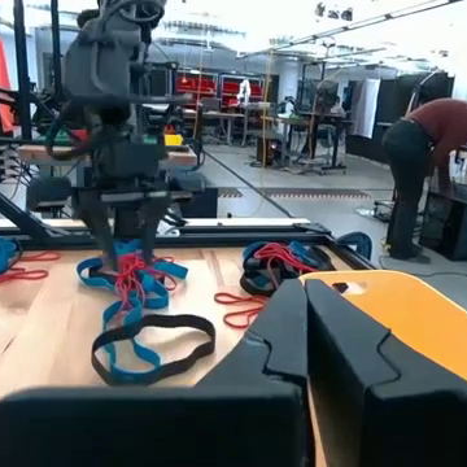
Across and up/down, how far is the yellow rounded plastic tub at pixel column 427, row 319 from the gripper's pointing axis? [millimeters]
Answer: Right: 170 mm, down: 189 mm
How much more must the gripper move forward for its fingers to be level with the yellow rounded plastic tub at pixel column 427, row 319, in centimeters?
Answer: Approx. 29.0 cm
